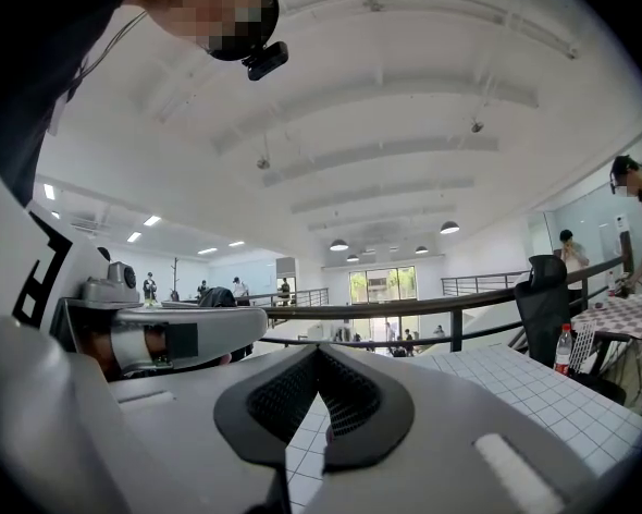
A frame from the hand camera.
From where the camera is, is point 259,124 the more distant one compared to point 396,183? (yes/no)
No
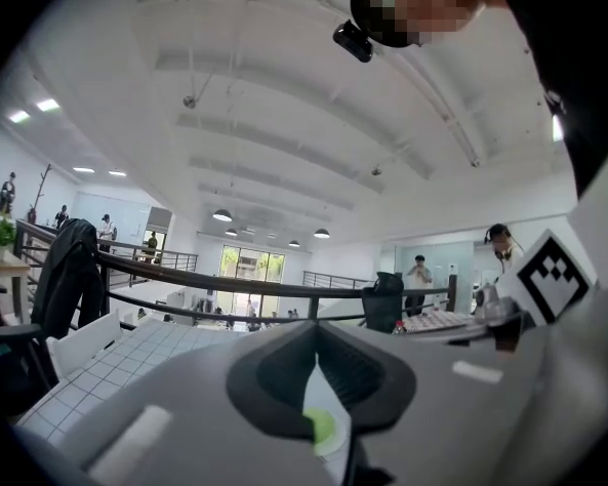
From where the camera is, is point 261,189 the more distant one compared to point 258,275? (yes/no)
No
